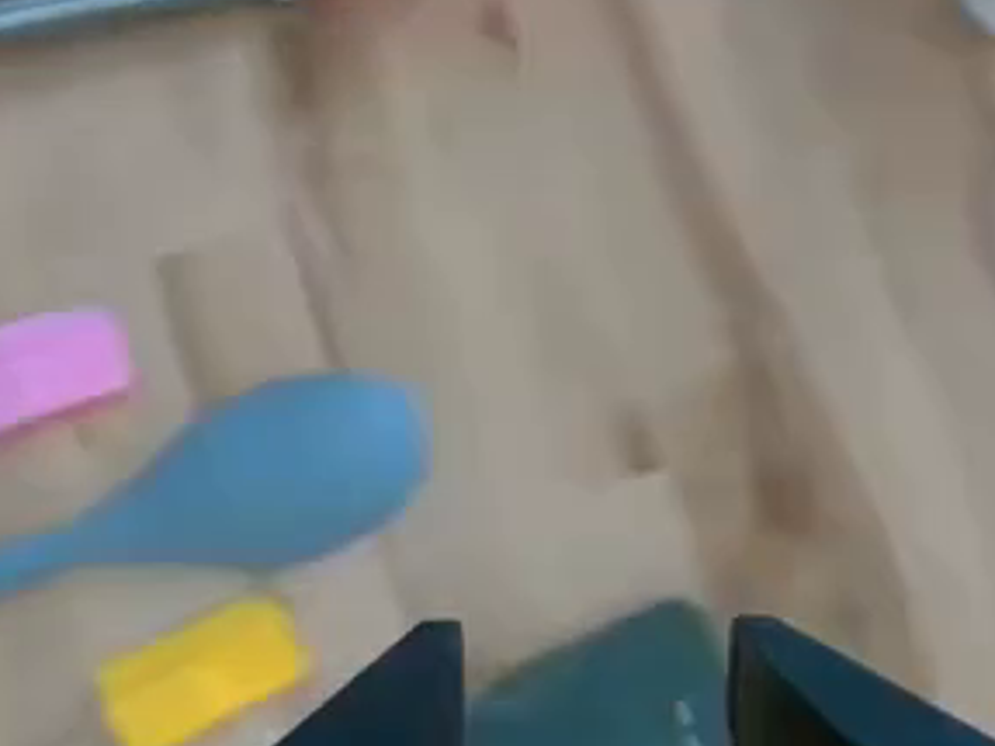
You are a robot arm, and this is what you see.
**Is a pink block in the frame?**
Yes

**Point to a blue-grey spoon.**
[1, 574]

